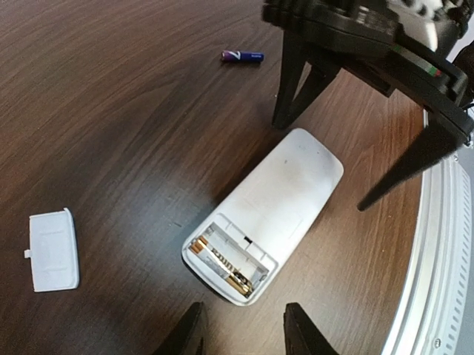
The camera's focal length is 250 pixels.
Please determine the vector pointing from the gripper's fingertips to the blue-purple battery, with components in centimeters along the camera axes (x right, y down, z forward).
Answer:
[-1.4, -17.7, 12.4]
